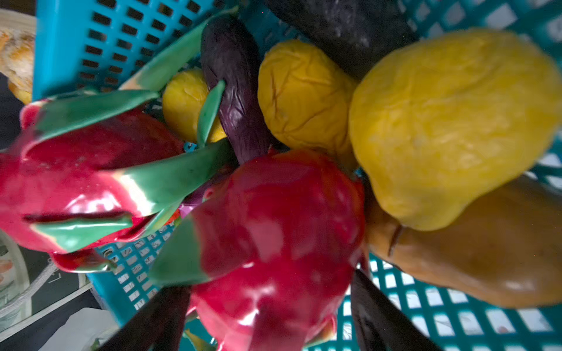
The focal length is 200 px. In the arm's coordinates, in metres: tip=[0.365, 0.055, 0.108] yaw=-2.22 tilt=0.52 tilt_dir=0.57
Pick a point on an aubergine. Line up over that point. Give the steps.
Aubergine: at (234, 91)
Spot straight below the gripper: (268, 283)
Offset right in the picture ≈ -0.033 m
Offset up in the picture ≈ 0.084 m
Picture right, in the arm's axes = (cos(yaw), sin(yaw)) = (cos(-2.22), sin(-2.22)) = (-0.605, -0.797)
Picture up, in the arm's axes = (-sin(yaw), cos(yaw)) = (0.797, -0.605)
Move = offset right × picture right + offset up × picture up = -0.033 × (-0.605, -0.797) + 0.084 × (0.797, -0.605) = (0.087, -0.025) m
Goal = tip + move = (0.365, 0.055) + (0.087, -0.025) = (0.452, 0.030) m
Length of the move = √(0.087² + (-0.025)²) = 0.091 m
Lined up to begin with (within 0.02 m)? 0.091 ≥ 0.02, so no
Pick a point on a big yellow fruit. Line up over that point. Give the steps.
Big yellow fruit: at (450, 127)
Spot straight below the gripper: (268, 283)
Offset right in the picture ≈ 0.054 m
Offset up in the picture ≈ 0.071 m
Picture right, in the arm's axes = (cos(yaw), sin(yaw)) = (cos(-2.22), sin(-2.22)) = (-0.605, -0.797)
Picture up, in the arm's axes = (-sin(yaw), cos(yaw)) = (0.797, -0.605)
Move = offset right × picture right + offset up × picture up = 0.054 × (-0.605, -0.797) + 0.071 × (0.797, -0.605) = (0.024, -0.086) m
Goal = tip + move = (0.365, 0.055) + (0.024, -0.086) = (0.389, -0.031) m
Length of the move = √(0.024² + (-0.086)²) = 0.089 m
Lined up to begin with (within 0.02 m)? 0.089 ≥ 0.02, so no
